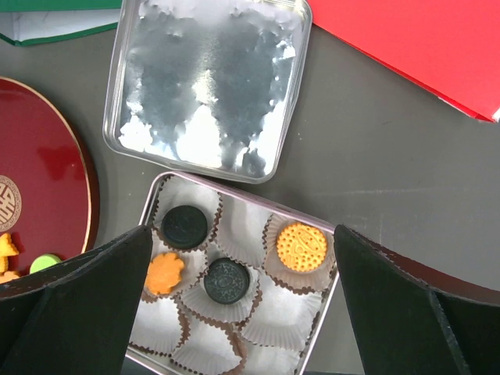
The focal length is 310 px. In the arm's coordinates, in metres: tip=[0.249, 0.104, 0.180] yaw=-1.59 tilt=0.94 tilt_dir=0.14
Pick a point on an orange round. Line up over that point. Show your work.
Orange round: pixel (301, 246)
Going straight down, the gripper lands at: (274, 219)
Offset right in the image ≈ 0.024 m
Offset up in the image ≈ -0.027 m
Image right, in the arm's axes = (cos(yaw), sin(yaw)) = (cos(-1.59), sin(-1.59)) = (-0.019, -1.000)
Image up, in the arm's axes = (-sin(yaw), cos(yaw)) = (1.000, -0.019)
Move = offset right × image right + offset up × image up = 0.024 × (-0.019, -1.000) + (-0.027) × (1.000, -0.019) = (-0.027, -0.023) m
Target = tip + move = (0.249, 0.104) + (-0.027, -0.023) = (0.222, 0.081) m
Distance to move = √((-0.027)² + (-0.023)²) = 0.035 m
Lined up to begin with (within 0.02 m)? 0.035 ≥ 0.02, so no
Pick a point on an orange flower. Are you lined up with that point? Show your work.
Orange flower: pixel (164, 273)
Going straight down, the gripper lands at: (274, 219)
Offset right in the image ≈ -0.113 m
Offset up in the image ≈ -0.058 m
Image right, in the arm's axes = (cos(yaw), sin(yaw)) = (cos(-1.59), sin(-1.59)) = (-0.019, -1.000)
Image up, in the arm's axes = (-sin(yaw), cos(yaw)) = (1.000, -0.019)
Move = offset right × image right + offset up × image up = -0.113 × (-0.019, -1.000) + (-0.058) × (1.000, -0.019) = (-0.056, 0.114) m
Target = tip + move = (0.249, 0.104) + (-0.056, 0.114) = (0.193, 0.218) m
Distance to move = √((-0.056)² + 0.114²) = 0.127 m
Lined up (within 0.02 m)? 0.127 ≥ 0.02, so no
